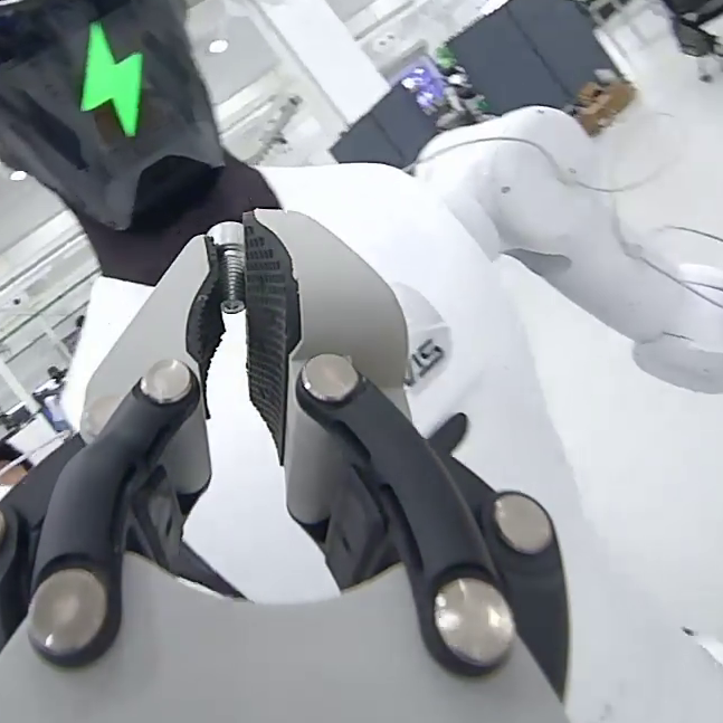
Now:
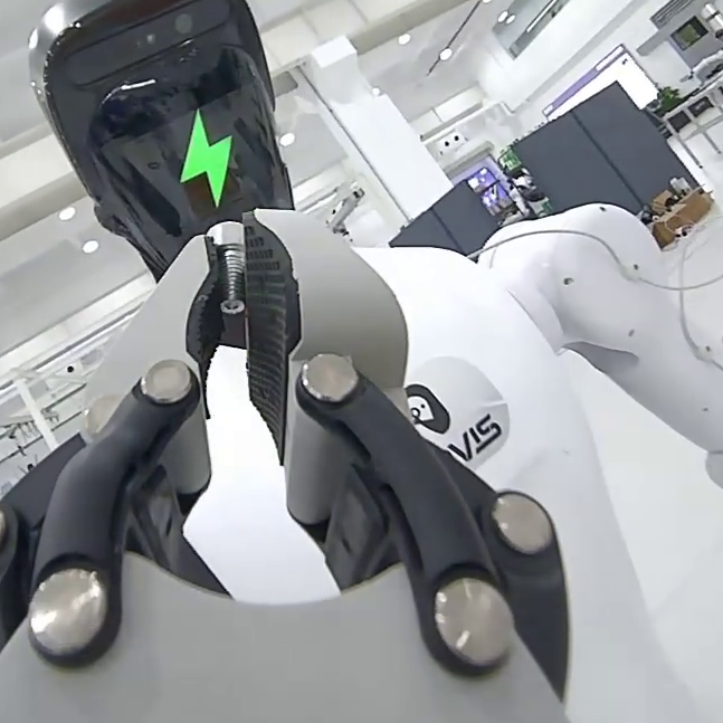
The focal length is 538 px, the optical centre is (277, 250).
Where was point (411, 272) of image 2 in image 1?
[353, 192]
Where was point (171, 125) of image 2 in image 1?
[68, 43]
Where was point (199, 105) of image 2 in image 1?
[99, 17]
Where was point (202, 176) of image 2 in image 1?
[109, 101]
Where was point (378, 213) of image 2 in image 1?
[316, 120]
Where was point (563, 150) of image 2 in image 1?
[496, 45]
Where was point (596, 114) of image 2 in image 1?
[527, 7]
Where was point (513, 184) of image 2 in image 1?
[448, 83]
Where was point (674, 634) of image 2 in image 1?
[603, 491]
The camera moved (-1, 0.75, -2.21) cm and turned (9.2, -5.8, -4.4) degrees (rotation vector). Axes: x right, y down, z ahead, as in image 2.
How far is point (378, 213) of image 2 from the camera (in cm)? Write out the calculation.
In image 1: (316, 120)
Lens distortion: small
With the camera's turn undone = (316, 120) rotated by (-9.2, 5.8, 4.4) degrees = (376, 213)
Shift in x = 376 - 378 = -2 px, too small to triangulate
Depth by eye: about 539.7 cm
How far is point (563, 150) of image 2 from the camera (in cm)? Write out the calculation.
In image 1: (496, 45)
Lens distortion: too large to triangulate
Depth by eye: about 379.7 cm
